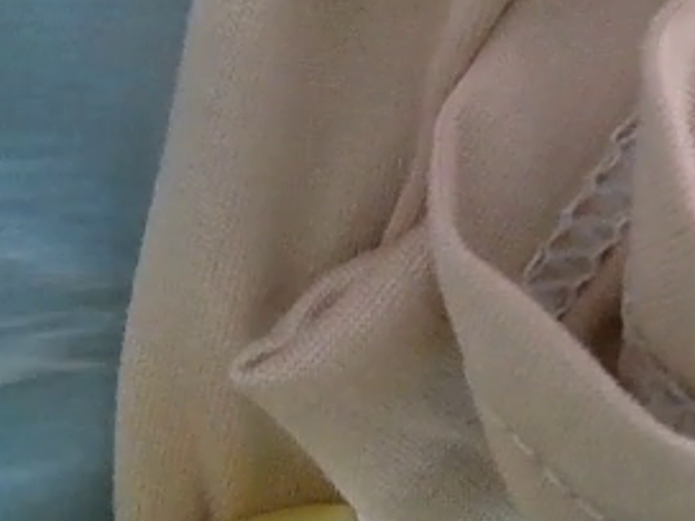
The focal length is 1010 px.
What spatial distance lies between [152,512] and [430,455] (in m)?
0.022

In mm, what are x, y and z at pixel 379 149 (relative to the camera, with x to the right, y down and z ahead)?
(3, -8, 77)

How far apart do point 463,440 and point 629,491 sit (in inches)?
0.55

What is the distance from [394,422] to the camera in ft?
0.260

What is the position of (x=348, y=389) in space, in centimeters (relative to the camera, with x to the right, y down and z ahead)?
(0.0, 1.0, 7.8)

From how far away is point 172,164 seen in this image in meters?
0.076

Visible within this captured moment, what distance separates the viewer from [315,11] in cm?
7.4

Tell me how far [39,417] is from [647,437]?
4.6 cm

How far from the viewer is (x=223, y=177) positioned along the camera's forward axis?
2.98 inches

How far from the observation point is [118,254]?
0.080m

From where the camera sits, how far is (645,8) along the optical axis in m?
0.070

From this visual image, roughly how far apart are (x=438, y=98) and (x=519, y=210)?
0.41 inches

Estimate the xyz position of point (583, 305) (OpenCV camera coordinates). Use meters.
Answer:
(0.018, 0.003, 0.075)

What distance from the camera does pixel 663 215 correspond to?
6.8 centimetres

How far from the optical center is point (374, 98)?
0.250ft

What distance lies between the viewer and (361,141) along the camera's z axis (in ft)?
0.252
